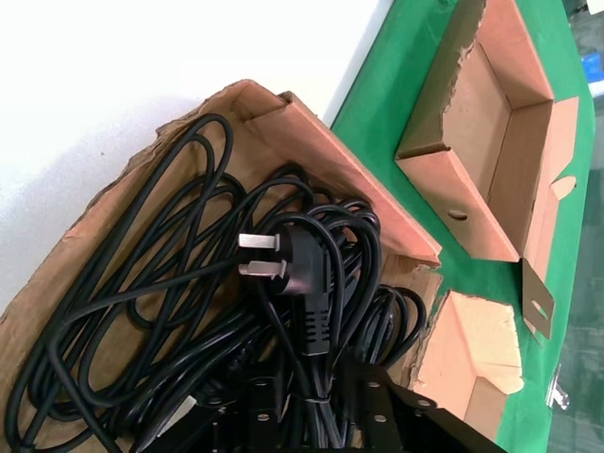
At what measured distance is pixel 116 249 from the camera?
16.5 centimetres

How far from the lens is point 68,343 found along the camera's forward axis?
0.157 meters

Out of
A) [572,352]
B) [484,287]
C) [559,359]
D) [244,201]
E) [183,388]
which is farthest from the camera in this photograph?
[572,352]

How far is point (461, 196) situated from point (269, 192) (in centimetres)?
18.6

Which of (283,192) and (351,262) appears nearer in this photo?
(351,262)

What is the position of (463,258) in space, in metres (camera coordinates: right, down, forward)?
(0.179, 0.034, 0.411)

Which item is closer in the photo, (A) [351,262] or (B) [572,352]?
(A) [351,262]

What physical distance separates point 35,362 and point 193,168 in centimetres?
11.6

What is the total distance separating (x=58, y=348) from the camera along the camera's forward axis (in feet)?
0.492

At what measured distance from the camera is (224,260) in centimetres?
19.5

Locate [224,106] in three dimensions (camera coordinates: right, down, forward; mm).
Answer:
(-43, -67, 202)

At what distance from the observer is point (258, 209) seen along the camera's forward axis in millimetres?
241

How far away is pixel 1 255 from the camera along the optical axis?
0.523ft

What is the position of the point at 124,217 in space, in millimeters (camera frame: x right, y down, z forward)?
(-81, -5, 166)

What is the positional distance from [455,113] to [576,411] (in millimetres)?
2981

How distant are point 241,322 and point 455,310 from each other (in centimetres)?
22.2

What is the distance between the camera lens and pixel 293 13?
11.03 inches

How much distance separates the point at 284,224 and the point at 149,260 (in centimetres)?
7.2

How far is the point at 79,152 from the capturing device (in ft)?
0.593

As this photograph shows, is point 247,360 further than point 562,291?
No

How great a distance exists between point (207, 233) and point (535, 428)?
0.550 meters

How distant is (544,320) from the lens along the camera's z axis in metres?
0.435

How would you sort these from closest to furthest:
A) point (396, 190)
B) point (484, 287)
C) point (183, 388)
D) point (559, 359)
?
1. point (183, 388)
2. point (396, 190)
3. point (484, 287)
4. point (559, 359)
